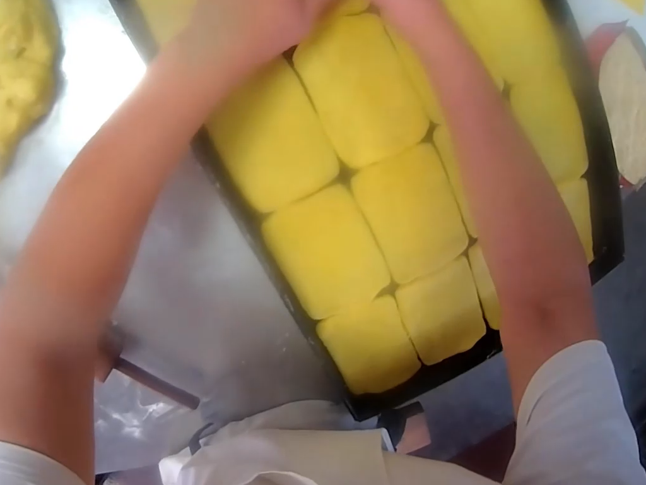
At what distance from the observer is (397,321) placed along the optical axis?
434 millimetres

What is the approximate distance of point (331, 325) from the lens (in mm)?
425

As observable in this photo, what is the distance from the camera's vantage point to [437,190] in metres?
0.381

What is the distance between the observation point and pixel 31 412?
0.163 metres

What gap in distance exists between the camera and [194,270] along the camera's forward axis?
1.344ft

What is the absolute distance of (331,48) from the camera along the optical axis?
32.0 cm

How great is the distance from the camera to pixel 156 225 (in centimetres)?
39.1

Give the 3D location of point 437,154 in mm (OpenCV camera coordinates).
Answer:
(117, -84, 372)

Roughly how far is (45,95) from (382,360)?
47.3cm

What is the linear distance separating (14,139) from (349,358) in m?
0.445

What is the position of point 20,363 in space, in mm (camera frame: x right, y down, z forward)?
(-171, 79, 169)

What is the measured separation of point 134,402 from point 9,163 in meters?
0.350

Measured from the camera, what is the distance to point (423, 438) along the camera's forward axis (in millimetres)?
809

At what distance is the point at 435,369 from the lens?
458 mm

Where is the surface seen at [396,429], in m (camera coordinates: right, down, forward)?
(0.169, 0.398, 0.749)
